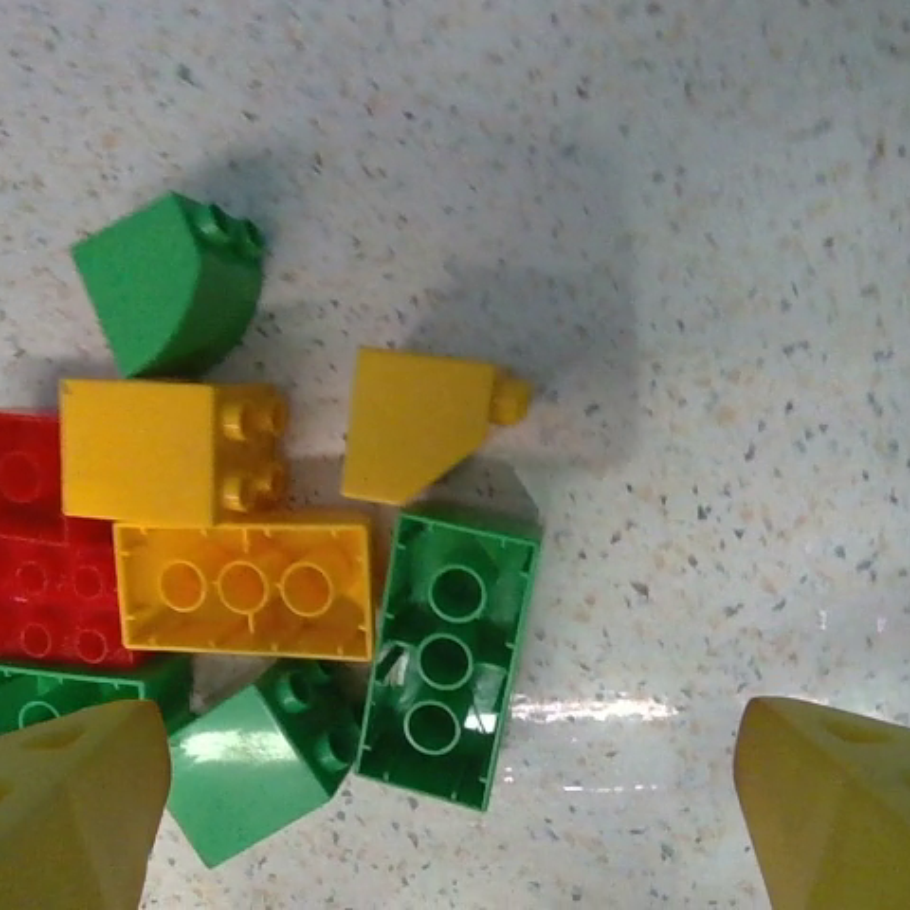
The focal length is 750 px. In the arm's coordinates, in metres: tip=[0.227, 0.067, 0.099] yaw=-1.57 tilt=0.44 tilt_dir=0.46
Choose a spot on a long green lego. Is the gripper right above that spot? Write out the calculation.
Long green lego: at (450, 655)
Going straight down, the gripper lands at: (519, 588)
Gap right in the image ≈ -0.016 m
Gap up in the image ≈ -0.015 m
Image right, in the arm's axes = (cos(yaw), sin(yaw)) = (cos(-1.57), sin(-1.57)) = (0.001, -1.000)
Image up, in the arm's axes = (-sin(yaw), cos(yaw)) = (1.000, 0.001)
Move = gap right * image right + gap up * image up = -0.016 * (0.001, -1.000) + (-0.015) * (1.000, 0.001) = (-0.015, 0.016) m
Goal = tip + move = (0.227, 0.067) + (-0.015, 0.016) = (0.212, 0.083) m
Distance to move = sqrt((-0.015)^2 + 0.016^2) = 0.022 m
Lined up (within 0.02 m)? 0.022 >= 0.02, so no
